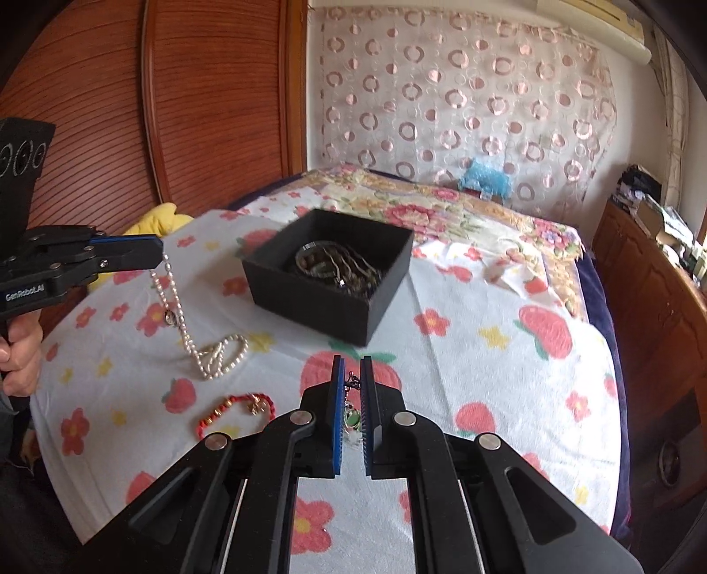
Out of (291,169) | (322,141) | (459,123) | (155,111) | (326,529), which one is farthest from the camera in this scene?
(322,141)

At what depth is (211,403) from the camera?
185 millimetres

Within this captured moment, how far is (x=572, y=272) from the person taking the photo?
80.9 centimetres

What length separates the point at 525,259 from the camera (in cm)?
86.4

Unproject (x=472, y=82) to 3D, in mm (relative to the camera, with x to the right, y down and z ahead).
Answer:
(814, -1464, 1280)

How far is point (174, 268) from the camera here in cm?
32.0

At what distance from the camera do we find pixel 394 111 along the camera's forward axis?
5.432 feet

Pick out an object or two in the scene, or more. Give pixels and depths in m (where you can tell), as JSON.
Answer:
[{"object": "pearls", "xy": [187, 341]}, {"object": "box", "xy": [327, 274], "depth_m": 0.271}, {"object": "worktop", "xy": [508, 398], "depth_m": 0.191}]

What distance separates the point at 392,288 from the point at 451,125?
6.229 feet

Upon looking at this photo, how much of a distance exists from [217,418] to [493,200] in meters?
1.895

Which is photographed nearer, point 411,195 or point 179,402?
point 179,402

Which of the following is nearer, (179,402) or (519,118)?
(179,402)

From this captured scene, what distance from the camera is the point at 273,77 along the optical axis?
917 millimetres

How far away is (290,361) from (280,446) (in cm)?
15.9

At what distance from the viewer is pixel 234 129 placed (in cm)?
90.0

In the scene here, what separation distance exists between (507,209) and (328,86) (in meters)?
1.685

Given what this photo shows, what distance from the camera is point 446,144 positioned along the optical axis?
65.69 inches

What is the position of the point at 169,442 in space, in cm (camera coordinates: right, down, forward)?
(-14.3, 11.3, 15.4)
